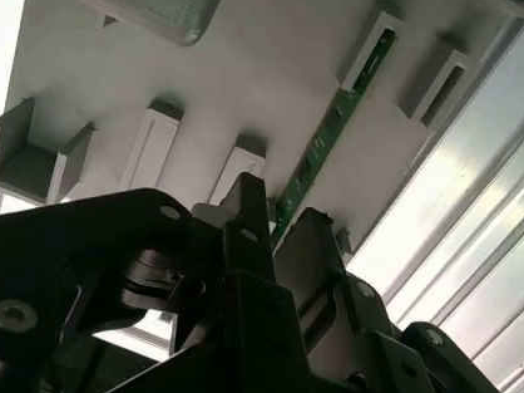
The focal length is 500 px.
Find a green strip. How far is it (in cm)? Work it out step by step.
Position in the image: (344, 103)
Opposite edges: (277, 221), (386, 30)
Size in pixels = sqrt((386 - 277)^2 + (221 - 30)^2) = 220 px
True size ≈ 10.7 cm
Distance from the camera = focal length * true size / size in pixels = 500 * 10.7 / 220 = 24.3 cm
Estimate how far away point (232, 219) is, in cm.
12.4
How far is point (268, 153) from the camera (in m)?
0.264
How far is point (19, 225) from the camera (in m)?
0.088
